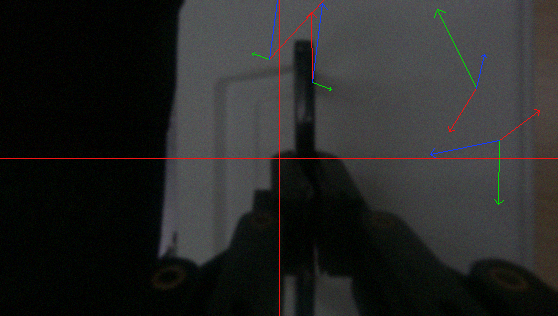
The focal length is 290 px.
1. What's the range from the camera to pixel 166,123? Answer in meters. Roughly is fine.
approximately 1.19 m
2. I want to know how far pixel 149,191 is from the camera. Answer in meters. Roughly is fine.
approximately 1.17 m
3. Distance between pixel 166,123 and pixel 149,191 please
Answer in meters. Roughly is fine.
approximately 0.29 m
